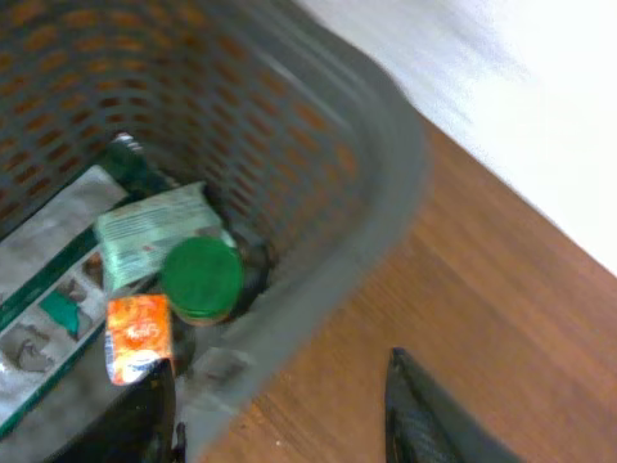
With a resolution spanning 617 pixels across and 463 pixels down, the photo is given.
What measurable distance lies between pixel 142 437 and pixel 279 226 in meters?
0.316

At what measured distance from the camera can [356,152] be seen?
0.234 metres

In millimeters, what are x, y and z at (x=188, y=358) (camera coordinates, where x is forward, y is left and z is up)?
(386, 114, -120)

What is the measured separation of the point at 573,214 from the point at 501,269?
11.2 cm

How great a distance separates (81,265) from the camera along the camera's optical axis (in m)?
0.377

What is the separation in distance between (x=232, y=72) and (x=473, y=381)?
40.4cm

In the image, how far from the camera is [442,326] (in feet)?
1.585

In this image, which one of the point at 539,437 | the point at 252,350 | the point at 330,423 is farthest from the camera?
the point at 539,437

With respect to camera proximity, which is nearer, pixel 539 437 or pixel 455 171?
pixel 539 437

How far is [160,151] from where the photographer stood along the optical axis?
431mm

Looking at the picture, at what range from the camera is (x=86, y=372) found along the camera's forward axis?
0.364 m

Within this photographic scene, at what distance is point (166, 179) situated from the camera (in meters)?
0.434

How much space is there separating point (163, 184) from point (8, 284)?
0.571 feet

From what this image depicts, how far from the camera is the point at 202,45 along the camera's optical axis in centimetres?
27.2

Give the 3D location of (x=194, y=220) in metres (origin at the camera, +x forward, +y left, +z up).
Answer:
(0.399, 0.111, 0.011)

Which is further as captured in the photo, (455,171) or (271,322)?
(455,171)

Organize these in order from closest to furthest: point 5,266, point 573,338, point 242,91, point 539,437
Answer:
point 242,91
point 5,266
point 539,437
point 573,338

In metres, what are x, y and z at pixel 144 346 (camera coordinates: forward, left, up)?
(0.357, 0.145, -0.102)

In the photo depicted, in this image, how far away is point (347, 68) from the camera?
0.216m

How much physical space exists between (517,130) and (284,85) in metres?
0.366

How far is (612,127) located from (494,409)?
0.310 meters

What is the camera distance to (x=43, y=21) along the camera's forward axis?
27.6cm
